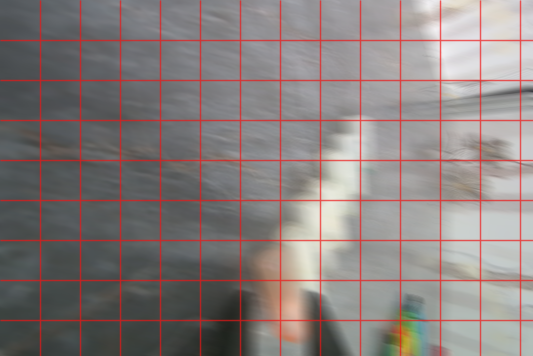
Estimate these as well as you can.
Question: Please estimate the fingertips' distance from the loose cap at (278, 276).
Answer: 0.4 in.

